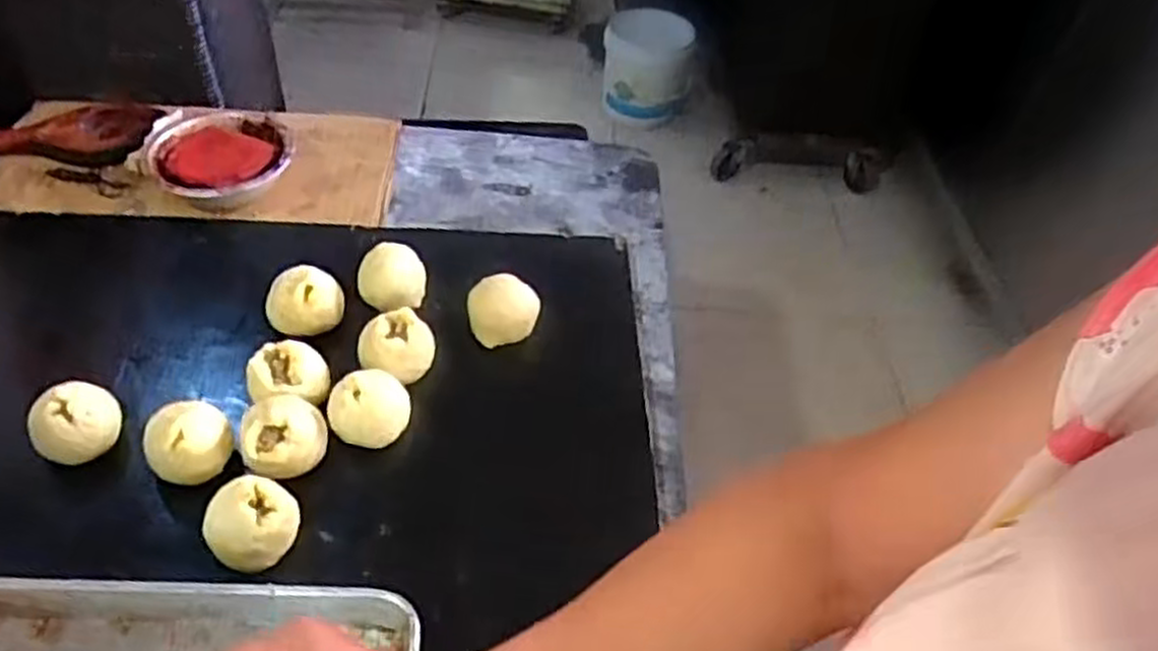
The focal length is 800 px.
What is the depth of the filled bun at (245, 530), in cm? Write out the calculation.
Endpoints: (250, 474), (250, 574)
Real span ≈ 8.6 cm
Apparent span = 574 − 474 = 100 px
Depth = focal length × real span ÷ apparent span = 800 × 8.6 ÷ 100 = 68.8 cm
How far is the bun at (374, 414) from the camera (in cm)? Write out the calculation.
Endpoints: (325, 410), (412, 410)
Real span ≈ 8.4 cm
Apparent span = 412 − 325 = 87 px
Depth = focal length × real span ÷ apparent span = 800 × 8.4 ÷ 87 = 77.2 cm
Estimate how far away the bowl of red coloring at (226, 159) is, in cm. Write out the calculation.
Endpoints: (145, 159), (289, 159)
Real span ≈ 18.8 cm
Apparent span = 289 − 145 = 144 px
Depth = focal length × real span ÷ apparent span = 800 × 18.8 ÷ 144 = 104.4 cm
